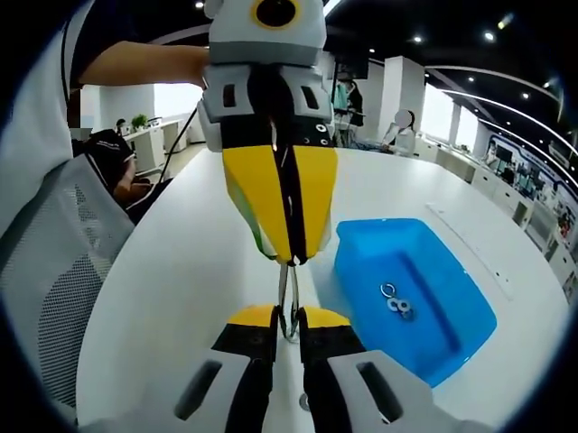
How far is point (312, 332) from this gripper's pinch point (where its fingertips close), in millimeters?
51

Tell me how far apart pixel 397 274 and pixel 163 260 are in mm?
282

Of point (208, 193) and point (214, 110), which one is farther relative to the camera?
point (208, 193)

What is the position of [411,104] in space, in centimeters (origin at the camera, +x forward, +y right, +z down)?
(287.7, 255.6, -246.3)

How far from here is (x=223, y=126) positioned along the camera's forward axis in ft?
0.246

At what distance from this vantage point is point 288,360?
4.72 inches

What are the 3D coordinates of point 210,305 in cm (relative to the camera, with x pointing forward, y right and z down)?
(15.6, -7.5, 8.0)

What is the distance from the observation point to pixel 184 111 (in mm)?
3284

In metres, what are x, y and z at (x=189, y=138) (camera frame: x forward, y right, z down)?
(3.689, -2.352, -1.903)

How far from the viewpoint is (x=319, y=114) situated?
3.50 inches

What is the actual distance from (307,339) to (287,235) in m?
0.047

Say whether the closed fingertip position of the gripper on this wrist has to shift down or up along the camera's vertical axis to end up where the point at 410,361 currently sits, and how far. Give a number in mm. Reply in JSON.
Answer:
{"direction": "down", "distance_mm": 62}

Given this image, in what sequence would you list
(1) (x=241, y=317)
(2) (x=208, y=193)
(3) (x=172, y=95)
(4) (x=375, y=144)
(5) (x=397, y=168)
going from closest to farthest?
(1) (x=241, y=317) < (2) (x=208, y=193) < (5) (x=397, y=168) < (4) (x=375, y=144) < (3) (x=172, y=95)

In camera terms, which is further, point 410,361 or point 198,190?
point 198,190

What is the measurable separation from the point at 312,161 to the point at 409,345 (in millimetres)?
176

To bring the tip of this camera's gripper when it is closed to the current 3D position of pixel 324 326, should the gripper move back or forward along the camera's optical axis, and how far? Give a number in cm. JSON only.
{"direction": "back", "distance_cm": 4.5}

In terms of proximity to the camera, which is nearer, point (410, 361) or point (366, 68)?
point (410, 361)

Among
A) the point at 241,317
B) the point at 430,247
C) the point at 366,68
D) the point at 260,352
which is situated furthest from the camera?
the point at 366,68

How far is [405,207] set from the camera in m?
0.336

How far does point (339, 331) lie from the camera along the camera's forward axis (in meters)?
0.075

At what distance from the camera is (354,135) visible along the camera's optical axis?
6.675ft

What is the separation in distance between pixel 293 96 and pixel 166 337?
0.207 meters

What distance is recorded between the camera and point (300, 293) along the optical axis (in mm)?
176

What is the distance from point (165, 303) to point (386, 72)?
15.821ft

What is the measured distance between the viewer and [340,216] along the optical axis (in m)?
0.296

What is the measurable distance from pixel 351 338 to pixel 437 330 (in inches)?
5.92

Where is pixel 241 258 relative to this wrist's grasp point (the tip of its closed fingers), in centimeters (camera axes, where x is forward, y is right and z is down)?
(8.5, -6.0, -1.8)
